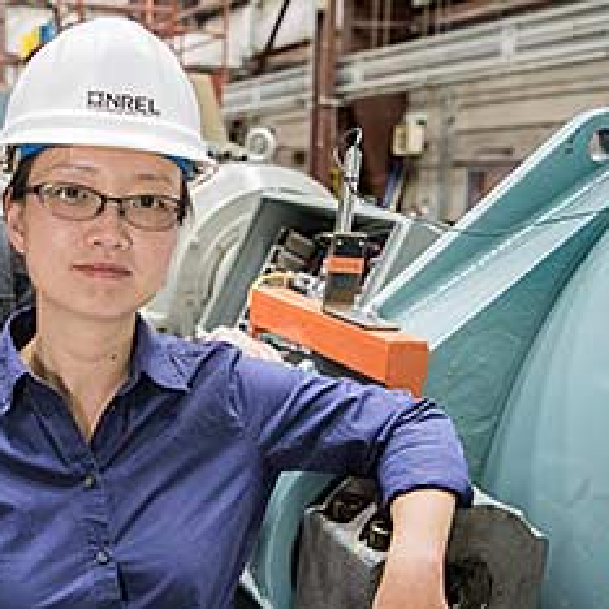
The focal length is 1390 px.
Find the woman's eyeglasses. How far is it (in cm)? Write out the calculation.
Position in the image: (97, 201)
Endpoints: (27, 188), (183, 214)
Size in pixels = sqrt((183 - 27)^2 + (214 - 188)^2) = 158 px
Real size: about 14.6 cm
Distance from the camera = focal length * real size / size in pixels = 1390 * 14.6 / 158 = 128.4 cm
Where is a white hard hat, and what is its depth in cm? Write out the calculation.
Position in the image: (102, 97)
Endpoints: (9, 100), (196, 97)
Size in pixels = sqrt((196 - 9)^2 + (100 - 97)^2) = 187 px
Real size: about 17.5 cm
Distance from the camera = focal length * real size / size in pixels = 1390 * 17.5 / 187 = 130.1 cm
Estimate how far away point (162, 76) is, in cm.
131.0
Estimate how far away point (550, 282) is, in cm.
149.5
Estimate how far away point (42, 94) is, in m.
1.30
